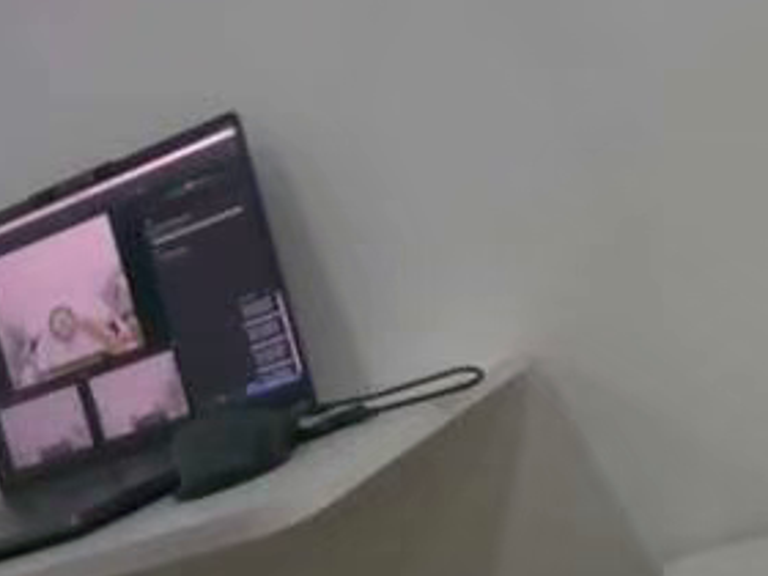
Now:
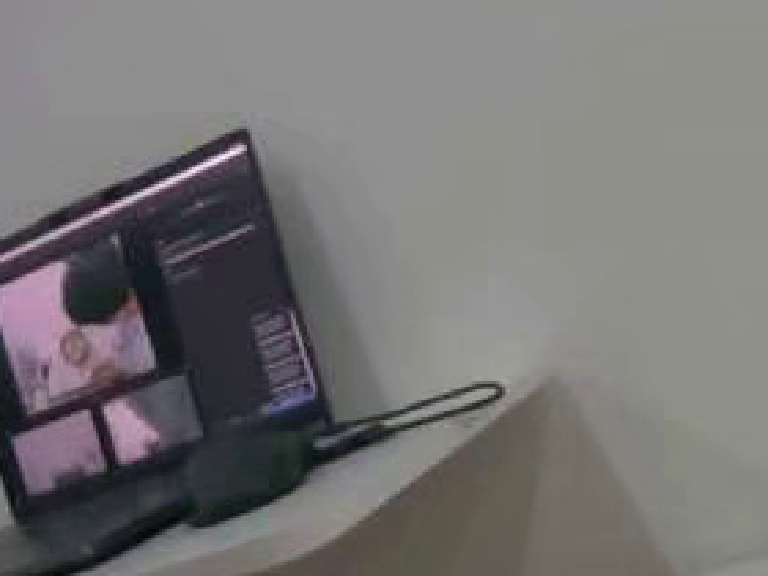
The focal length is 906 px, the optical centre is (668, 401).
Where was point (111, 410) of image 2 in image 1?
[97, 385]
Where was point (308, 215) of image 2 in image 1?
[296, 198]
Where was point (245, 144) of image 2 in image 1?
[235, 127]
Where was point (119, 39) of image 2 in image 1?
[111, 20]
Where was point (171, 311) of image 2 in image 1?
[159, 290]
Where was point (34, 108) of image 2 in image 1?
[25, 85]
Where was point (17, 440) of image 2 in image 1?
[4, 413]
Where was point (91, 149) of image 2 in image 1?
[82, 127]
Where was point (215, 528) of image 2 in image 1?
[199, 501]
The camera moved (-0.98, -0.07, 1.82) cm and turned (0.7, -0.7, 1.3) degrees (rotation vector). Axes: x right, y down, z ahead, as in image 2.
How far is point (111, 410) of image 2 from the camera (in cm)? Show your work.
In image 1: (97, 385)
Lens distortion: small
Without the rotation = (97, 385) rotated by (-0.7, 0.7, -1.3) degrees = (112, 409)
Disparity in x = 112 − 111 = 1 px, too small to triangulate
Depth ≈ 77.5 cm
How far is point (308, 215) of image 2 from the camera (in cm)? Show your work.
In image 1: (296, 198)
Lens distortion: small
Without the rotation = (296, 198) rotated by (-0.7, 0.7, -1.3) degrees = (305, 219)
Disparity in y = 219 − 215 = 4 px, too small to triangulate
Depth ≈ 74.5 cm
